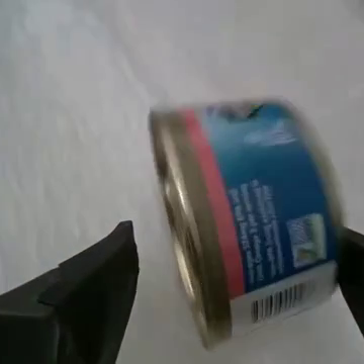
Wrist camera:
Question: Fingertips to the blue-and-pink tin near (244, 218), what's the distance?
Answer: The gap is 28 millimeters.

